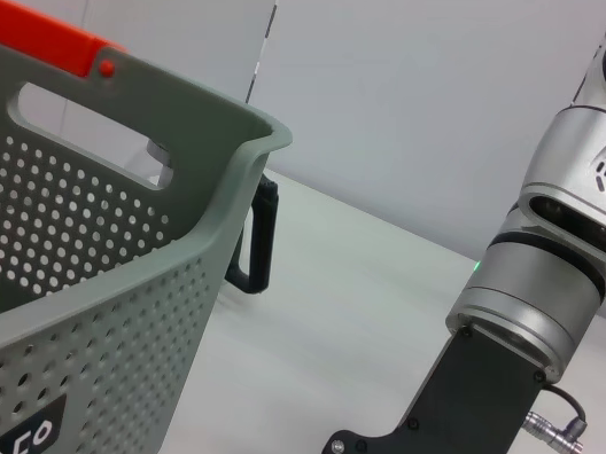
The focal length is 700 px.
- What's the camera's distance to point column 464, row 198?
1) 91.8 centimeters
2) 41.7 centimeters
3) 61.9 centimeters
- 1
- Depth estimate for point column 326, row 315, please.
1) 36.9 centimeters
2) 60.6 centimeters
3) 99.7 centimeters
- 2
- depth of point column 170, row 94
1) 36.6 centimeters
2) 71.1 centimeters
- 1
- Estimate depth: point column 280, row 431.
1) 9.6 centimeters
2) 20.4 centimeters
3) 43.4 centimeters
4) 92.5 centimeters
- 3
- Find the real distance, not the image one, between point column 280, row 431 and point column 170, row 94.
1) 8.8 centimeters
2) 13.8 centimeters
3) 21.6 centimeters
4) 5.6 centimeters
- 3
- Depth to point column 328, row 225, please.
1) 83.4 centimeters
2) 53.4 centimeters
- 1
